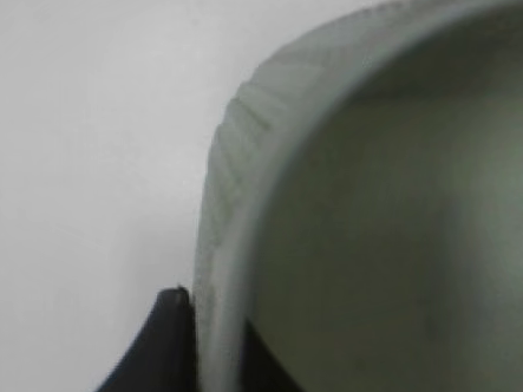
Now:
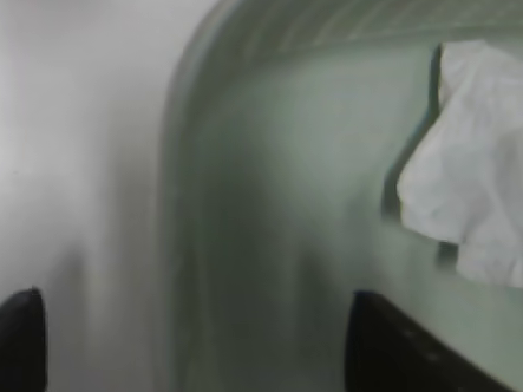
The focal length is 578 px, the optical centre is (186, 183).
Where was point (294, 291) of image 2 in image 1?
out of view
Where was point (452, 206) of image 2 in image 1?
out of view
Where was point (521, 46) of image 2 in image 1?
out of view
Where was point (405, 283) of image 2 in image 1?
out of view
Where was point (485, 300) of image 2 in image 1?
out of view
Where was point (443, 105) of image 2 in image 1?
out of view
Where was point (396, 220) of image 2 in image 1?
out of view
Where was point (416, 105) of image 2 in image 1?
out of view
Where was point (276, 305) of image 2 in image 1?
out of view
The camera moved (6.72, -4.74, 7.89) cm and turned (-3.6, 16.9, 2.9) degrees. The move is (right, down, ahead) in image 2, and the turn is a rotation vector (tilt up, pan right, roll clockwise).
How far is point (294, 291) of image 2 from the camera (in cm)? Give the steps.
Match in image 1: out of view, so can't triangulate
Estimated depth ≈ 16.8 cm
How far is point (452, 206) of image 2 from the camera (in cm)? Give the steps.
Match in image 1: out of view, so can't triangulate
Estimated depth ≈ 15.2 cm
